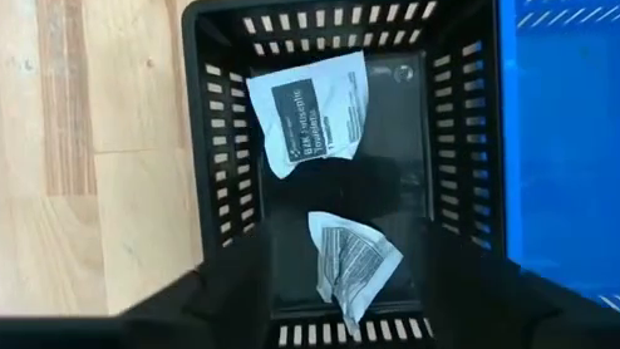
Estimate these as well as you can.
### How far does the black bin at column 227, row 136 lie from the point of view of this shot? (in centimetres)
16.6cm

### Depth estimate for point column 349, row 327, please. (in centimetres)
18.5cm

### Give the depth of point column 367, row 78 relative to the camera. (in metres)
0.187m

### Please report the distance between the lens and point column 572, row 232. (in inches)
7.7in

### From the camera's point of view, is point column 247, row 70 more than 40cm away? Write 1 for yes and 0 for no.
0

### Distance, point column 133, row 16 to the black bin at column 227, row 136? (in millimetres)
85mm

